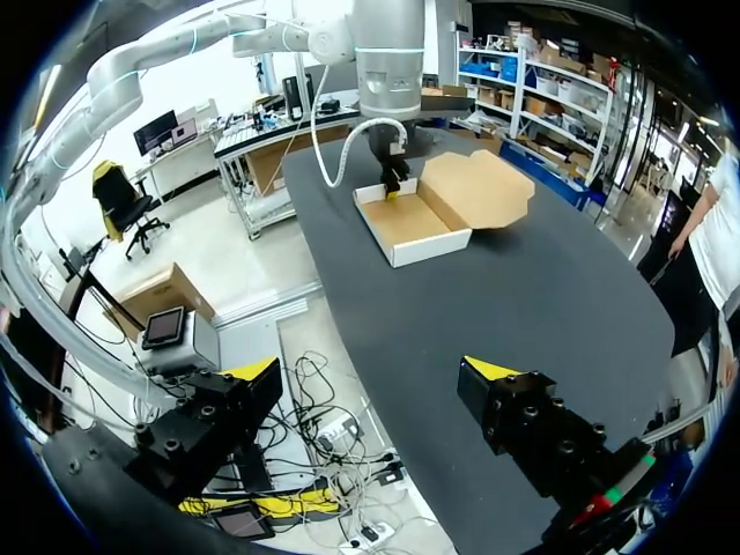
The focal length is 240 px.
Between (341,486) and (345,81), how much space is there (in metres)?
3.59

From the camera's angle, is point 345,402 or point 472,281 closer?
point 472,281

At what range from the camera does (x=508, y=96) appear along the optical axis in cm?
204.4

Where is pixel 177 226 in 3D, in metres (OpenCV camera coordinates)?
(-2.161, -0.576, 2.019)

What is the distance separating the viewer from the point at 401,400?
0.809 ft

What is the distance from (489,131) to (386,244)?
9.540 ft

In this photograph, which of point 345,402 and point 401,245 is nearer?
point 401,245

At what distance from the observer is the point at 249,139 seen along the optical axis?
1.14 metres

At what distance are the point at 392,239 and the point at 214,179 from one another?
3449 millimetres

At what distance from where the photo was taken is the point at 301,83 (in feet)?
3.44

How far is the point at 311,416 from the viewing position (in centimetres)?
87.0

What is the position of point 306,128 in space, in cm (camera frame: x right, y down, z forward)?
(-40.3, -91.9, 126.2)

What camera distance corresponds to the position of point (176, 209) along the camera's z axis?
2.27 metres

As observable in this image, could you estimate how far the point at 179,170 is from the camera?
2.36m

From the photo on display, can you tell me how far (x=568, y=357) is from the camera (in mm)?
249

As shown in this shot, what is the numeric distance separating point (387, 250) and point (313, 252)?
0.428ft

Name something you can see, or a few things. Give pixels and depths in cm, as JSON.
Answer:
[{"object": "box", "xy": [416, 221], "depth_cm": 45.3}]

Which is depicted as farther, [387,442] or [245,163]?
[245,163]
